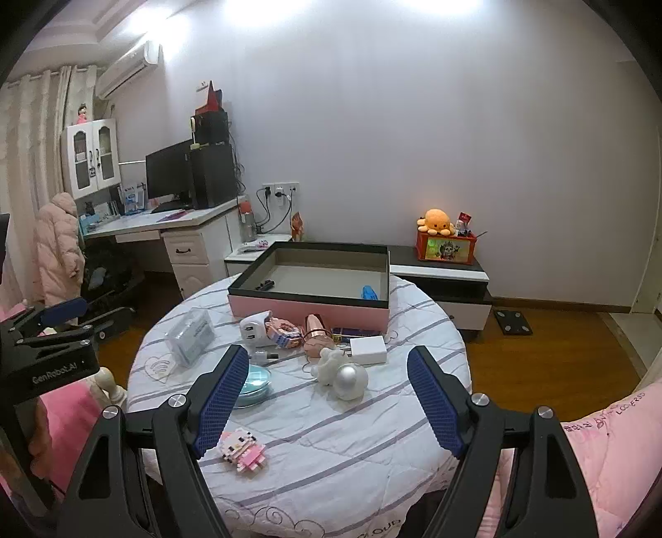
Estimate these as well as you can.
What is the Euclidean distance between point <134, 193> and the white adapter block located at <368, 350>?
242.1 cm.
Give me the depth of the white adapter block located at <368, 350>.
34.2 cm.
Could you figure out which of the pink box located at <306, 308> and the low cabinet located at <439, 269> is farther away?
The low cabinet.
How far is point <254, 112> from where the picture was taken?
129.4 cm.
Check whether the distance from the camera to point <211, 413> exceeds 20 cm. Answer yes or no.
No.
